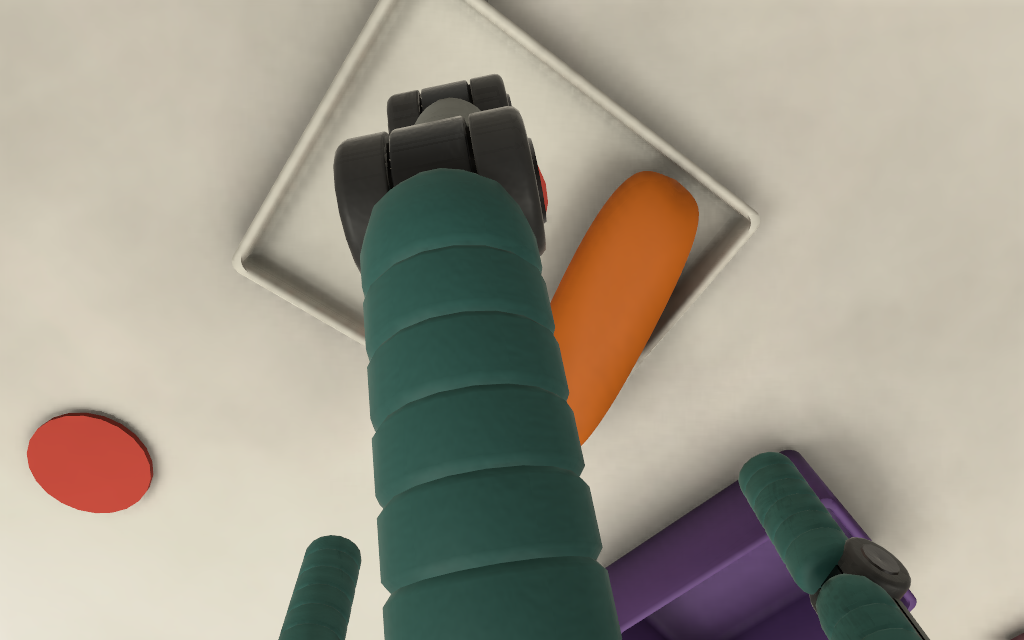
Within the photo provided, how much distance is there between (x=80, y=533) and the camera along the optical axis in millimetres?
242

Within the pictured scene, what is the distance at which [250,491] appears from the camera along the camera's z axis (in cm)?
23.7

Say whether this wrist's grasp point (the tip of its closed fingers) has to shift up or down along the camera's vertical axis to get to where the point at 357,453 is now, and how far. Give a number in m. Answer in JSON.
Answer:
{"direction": "down", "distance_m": 0.023}

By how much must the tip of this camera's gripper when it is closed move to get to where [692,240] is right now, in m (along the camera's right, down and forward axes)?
(0.047, -0.045, 0.010)

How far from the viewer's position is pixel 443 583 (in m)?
0.041

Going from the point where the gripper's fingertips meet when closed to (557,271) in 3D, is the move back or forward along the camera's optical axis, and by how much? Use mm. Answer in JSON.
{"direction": "forward", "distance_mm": 31}

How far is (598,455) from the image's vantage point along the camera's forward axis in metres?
0.237

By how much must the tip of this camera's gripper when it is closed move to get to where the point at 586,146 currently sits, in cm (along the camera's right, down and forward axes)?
(1.8, -7.3, 1.6)

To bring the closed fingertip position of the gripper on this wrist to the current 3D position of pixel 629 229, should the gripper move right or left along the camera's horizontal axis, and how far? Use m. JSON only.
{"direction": "right", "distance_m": 0.028}

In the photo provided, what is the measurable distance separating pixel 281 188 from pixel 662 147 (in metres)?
0.105

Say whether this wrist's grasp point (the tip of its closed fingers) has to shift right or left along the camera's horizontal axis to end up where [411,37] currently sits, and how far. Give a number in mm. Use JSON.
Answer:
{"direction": "left", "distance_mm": 30}

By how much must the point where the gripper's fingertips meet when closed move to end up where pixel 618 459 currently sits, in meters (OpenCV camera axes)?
(0.035, 0.027, 0.064)

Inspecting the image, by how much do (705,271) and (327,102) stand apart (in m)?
0.117

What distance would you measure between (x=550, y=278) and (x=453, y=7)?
0.081 metres

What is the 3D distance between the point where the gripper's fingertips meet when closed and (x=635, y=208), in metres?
0.060

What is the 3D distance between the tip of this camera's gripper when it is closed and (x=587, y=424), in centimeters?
2.9

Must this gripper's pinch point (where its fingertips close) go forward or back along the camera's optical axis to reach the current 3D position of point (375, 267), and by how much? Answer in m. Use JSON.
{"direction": "back", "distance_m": 0.120}

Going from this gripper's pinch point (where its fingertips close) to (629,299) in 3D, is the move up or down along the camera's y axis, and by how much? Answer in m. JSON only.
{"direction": "up", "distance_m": 0.029}

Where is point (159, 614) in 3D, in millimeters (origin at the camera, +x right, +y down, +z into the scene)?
(-136, 114, 258)

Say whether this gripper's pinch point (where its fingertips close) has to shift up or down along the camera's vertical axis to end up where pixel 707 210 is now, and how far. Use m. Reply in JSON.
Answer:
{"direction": "up", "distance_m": 0.056}
